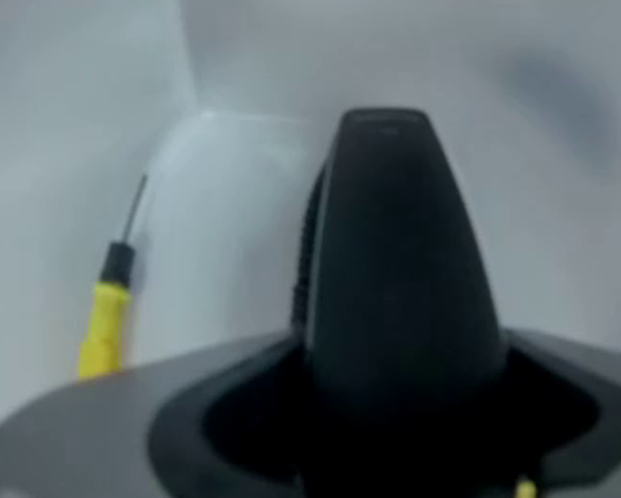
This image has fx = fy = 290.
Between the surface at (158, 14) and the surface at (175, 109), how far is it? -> Straight line: 6.3cm.
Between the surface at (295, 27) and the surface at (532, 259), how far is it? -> Straight line: 23.5cm.
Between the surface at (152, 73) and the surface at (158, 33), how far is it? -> Straight line: 2.6cm.
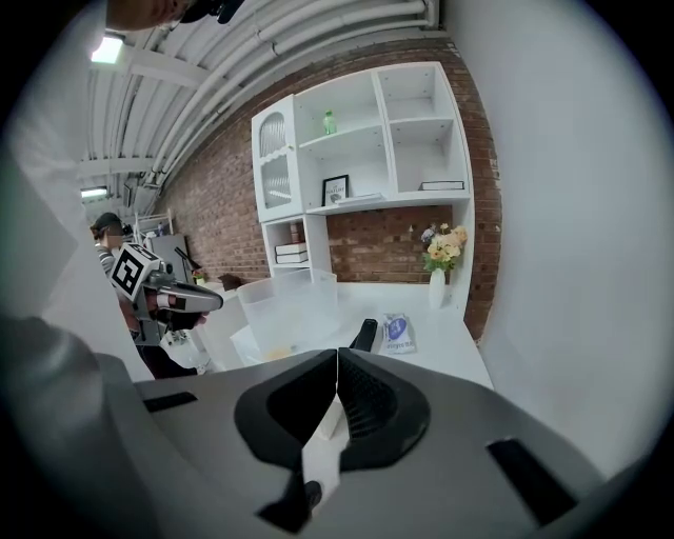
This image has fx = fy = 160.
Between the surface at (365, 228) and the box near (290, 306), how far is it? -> Straight line: 65.4cm.
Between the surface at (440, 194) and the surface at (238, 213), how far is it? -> Straight line: 155.7cm.
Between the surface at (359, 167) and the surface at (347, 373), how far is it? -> Straight line: 94.5cm.
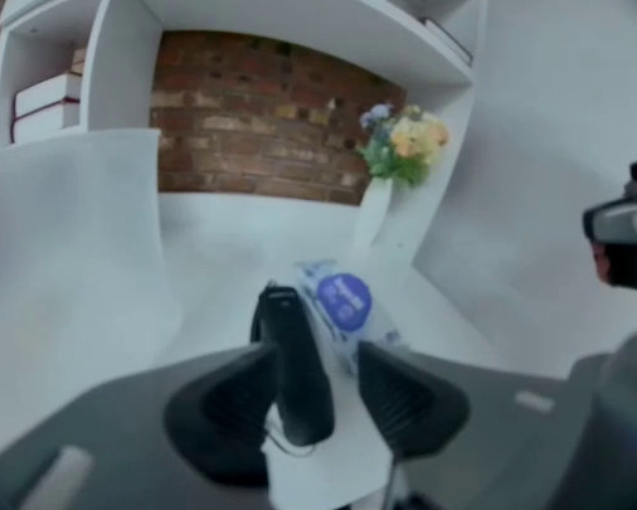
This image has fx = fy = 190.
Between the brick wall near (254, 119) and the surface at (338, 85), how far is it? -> Straight line: 27.1cm.
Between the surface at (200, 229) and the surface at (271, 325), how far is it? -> Straight line: 37.1cm.
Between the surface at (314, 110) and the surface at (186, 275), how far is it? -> Straight line: 54.8cm.
